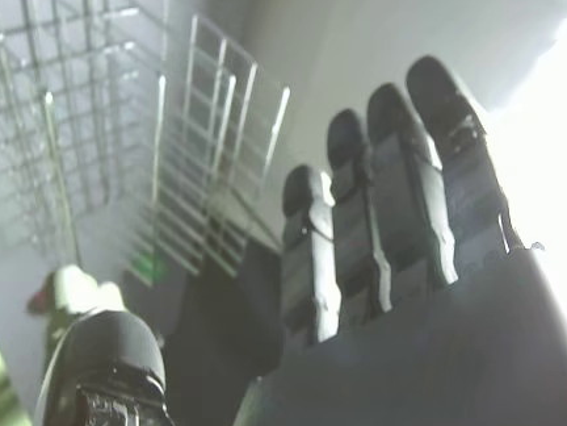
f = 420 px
**Range to the point at <542, 87> (centimeters)? No need to be exact.**
34 cm

**Is the distance from the camera to the point at <302, 62> smaller than the distance from the camera to the point at <141, 38>? True or false?**
false

**Give me the range from the camera to the point at <244, 12>. (Unit: centimeters) No need to be exact.**
43 cm

